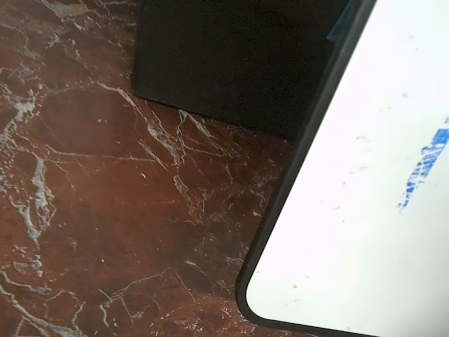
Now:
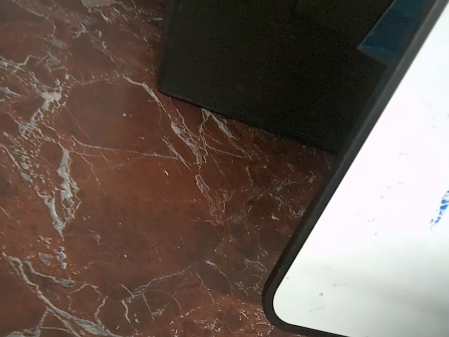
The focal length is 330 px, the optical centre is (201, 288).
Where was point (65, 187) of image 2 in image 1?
[40, 196]
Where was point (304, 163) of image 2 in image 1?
[285, 158]
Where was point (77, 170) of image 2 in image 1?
[52, 178]
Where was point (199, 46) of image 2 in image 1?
[169, 47]
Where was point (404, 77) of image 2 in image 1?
[351, 58]
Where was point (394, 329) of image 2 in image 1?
[376, 318]
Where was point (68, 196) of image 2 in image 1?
[43, 204]
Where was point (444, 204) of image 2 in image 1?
[410, 186]
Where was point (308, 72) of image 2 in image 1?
[280, 66]
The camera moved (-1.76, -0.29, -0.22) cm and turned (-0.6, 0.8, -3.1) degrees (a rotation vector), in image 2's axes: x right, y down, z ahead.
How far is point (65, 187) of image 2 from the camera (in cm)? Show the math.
In image 1: (40, 196)
Lens distortion: small, but non-square pixels can throw off triangulation
Depth by eye: about 23.1 cm
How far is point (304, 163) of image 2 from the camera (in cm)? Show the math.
In image 1: (285, 158)
Lens distortion: small, but non-square pixels can throw off triangulation
Depth by eye: about 33.6 cm
